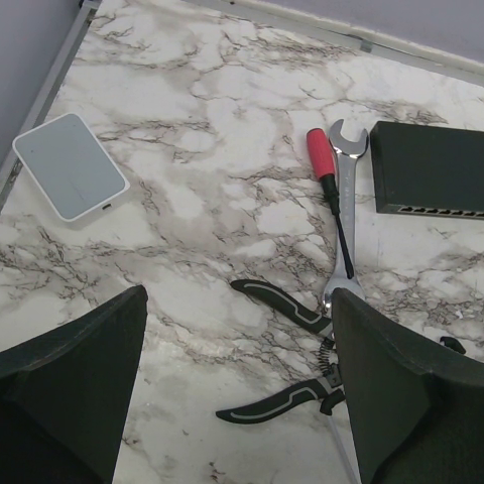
The black box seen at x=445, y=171 within 50 cm of the fingers' ends?
Yep
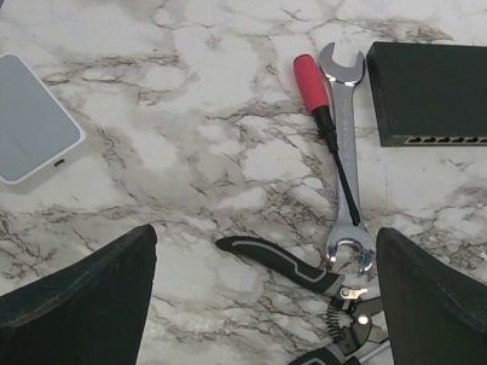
The red-handled screwdriver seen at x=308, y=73 within 63 cm of the fingers' ends?
Yep
